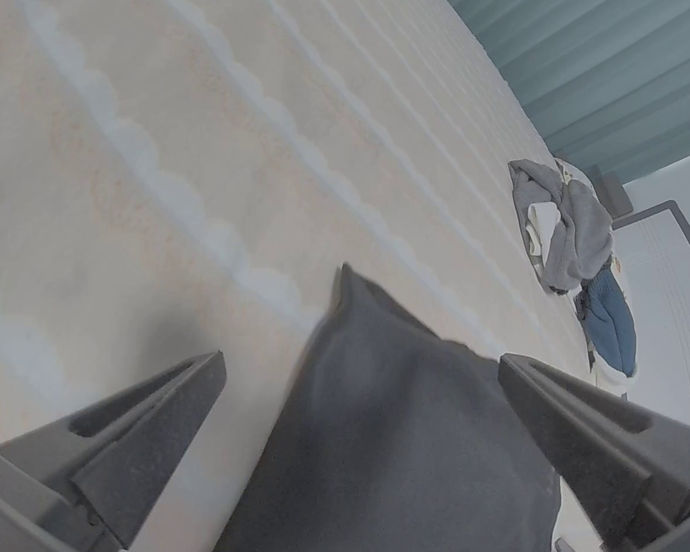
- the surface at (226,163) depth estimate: 12.8 centimetres.
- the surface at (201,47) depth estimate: 12.5 centimetres.
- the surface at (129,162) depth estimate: 9.9 centimetres.
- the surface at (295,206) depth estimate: 14.9 centimetres.
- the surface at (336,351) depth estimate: 13.3 centimetres.
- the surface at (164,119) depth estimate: 11.0 centimetres.
